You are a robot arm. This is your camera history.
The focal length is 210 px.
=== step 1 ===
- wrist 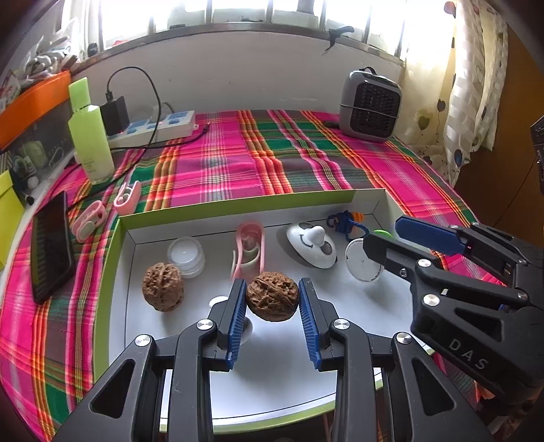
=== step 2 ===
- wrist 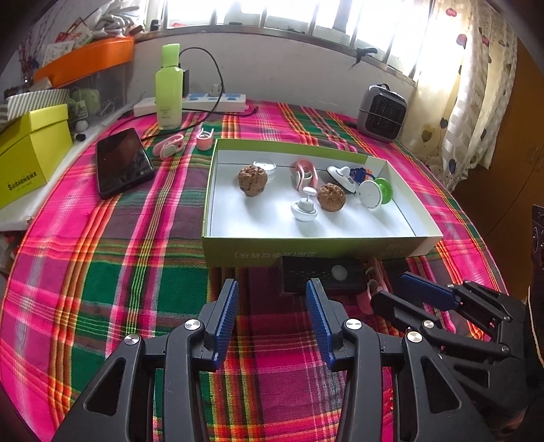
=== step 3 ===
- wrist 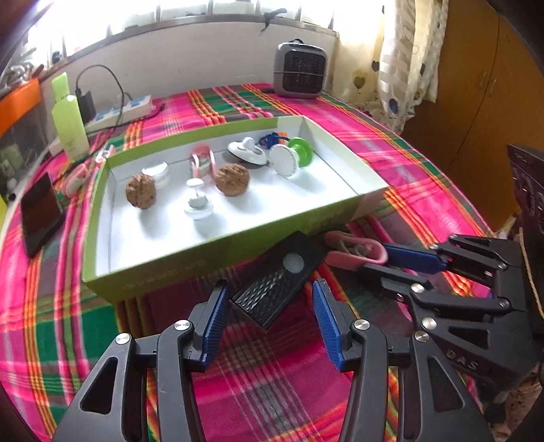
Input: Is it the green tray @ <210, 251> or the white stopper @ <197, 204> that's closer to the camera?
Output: the green tray
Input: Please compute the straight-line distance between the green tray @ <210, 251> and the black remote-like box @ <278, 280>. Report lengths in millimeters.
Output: 43 millimeters
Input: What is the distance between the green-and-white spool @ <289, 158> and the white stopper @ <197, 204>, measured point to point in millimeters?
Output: 93 millimeters
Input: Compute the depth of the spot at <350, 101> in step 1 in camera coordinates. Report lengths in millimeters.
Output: 293 millimeters
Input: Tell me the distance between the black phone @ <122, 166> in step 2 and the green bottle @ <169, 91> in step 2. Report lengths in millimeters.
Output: 153 millimeters
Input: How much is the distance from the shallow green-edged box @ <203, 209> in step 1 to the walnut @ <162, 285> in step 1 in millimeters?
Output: 65 millimeters
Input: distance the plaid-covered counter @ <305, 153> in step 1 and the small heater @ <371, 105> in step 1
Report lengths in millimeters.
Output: 169 millimeters
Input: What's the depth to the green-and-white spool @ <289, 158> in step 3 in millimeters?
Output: 186 millimeters
